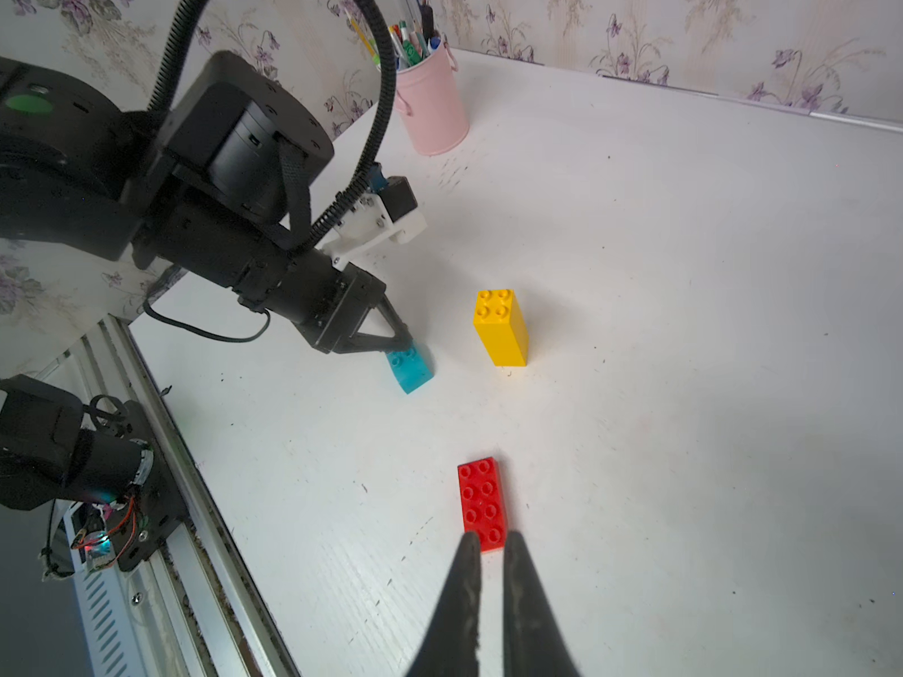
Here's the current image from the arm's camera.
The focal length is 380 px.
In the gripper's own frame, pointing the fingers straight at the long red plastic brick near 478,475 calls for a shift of 5 mm left and 149 mm down.
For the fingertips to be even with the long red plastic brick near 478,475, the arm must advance 171 mm.
